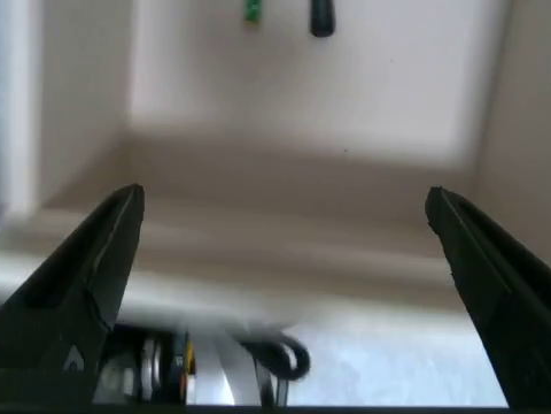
Q: Kindly provide the distance between pixel column 234, row 98 and pixel column 88, row 106. Report lengths in inches. No need to be exact. Leave out the unit.
A: 5
Q: Could you estimate how far pixel column 33, row 107 is from the camera, in inches? No need to be exact. Leave out the unit.
A: 9
Q: How far off is pixel column 88, row 106 from whoever took this picture, in inches? No need to be exact. Leave out the unit.
A: 11
Q: pixel column 432, row 116 further from lens than pixel column 29, row 229
Answer yes or no.
A: Yes
